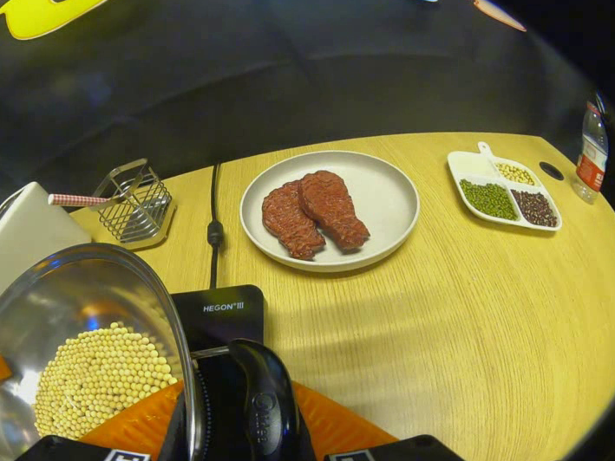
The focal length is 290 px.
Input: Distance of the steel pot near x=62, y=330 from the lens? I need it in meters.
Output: 0.155 m
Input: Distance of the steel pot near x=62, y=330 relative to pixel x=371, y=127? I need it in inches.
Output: 21.2 in
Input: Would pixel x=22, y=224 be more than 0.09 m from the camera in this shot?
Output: yep
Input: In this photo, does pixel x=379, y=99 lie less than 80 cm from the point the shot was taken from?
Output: yep
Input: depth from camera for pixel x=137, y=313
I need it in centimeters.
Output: 16.0 cm
